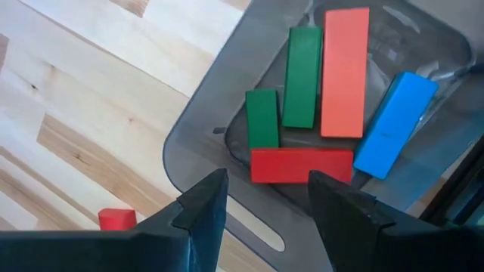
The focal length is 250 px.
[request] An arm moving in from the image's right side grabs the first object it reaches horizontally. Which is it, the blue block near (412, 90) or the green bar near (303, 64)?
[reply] the blue block
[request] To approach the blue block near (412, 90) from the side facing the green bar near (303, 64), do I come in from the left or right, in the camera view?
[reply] left
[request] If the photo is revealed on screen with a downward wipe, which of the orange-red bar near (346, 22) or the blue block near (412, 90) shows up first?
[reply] the orange-red bar
